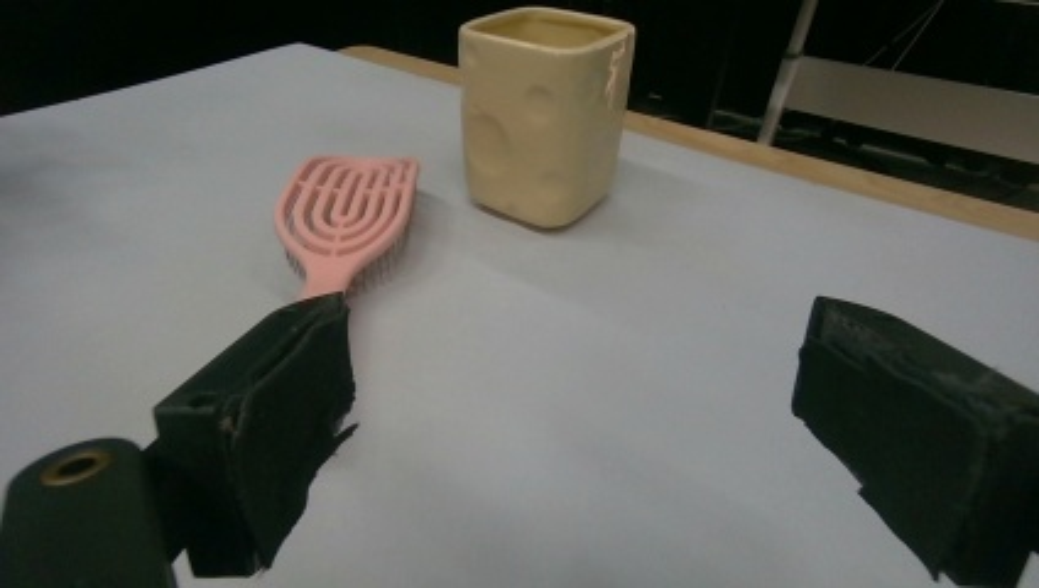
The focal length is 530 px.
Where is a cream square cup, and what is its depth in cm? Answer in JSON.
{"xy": [542, 55], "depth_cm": 26.9}
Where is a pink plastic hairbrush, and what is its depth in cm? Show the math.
Pixel: (349, 197)
Edge pixels: (275, 227), (405, 227)
Size in the image = 405 - 275 = 130 px
Real size: about 6.8 cm
Distance from the camera = focal length * real size / size in the image = 530 * 6.8 / 130 = 27.7 cm
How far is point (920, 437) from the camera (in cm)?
6.7
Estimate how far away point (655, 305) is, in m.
0.288
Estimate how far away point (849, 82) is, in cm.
144.7
